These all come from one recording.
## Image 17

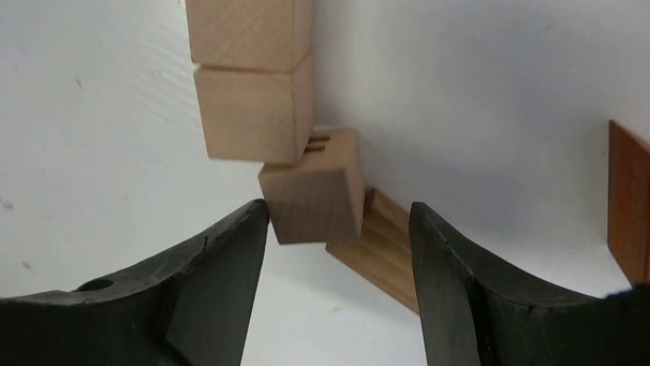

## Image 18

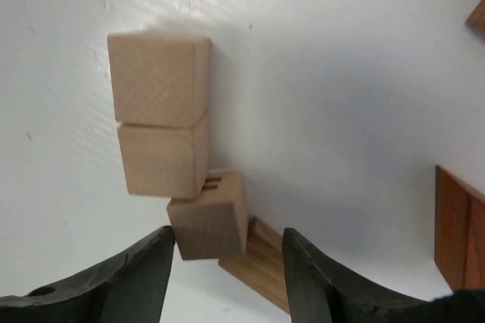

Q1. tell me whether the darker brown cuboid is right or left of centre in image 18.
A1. Right.

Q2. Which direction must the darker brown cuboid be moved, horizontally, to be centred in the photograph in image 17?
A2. Left.

